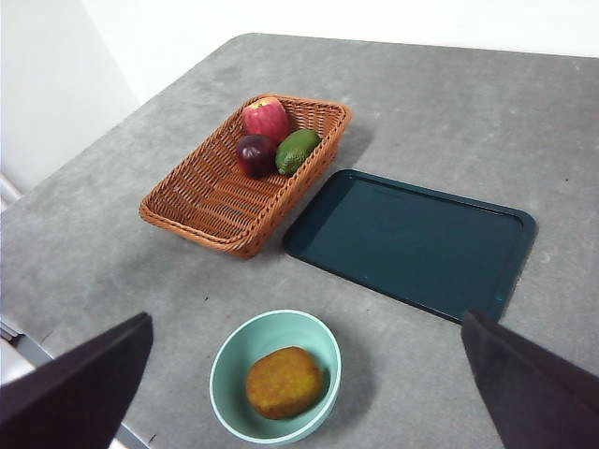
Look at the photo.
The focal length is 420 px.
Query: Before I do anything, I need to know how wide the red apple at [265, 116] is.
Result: 6.5cm.
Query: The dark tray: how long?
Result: 26.9cm.
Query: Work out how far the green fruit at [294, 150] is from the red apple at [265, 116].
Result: 8.7cm.
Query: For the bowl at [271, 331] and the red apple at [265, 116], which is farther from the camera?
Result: The red apple.
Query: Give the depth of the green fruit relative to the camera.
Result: 58.1cm.
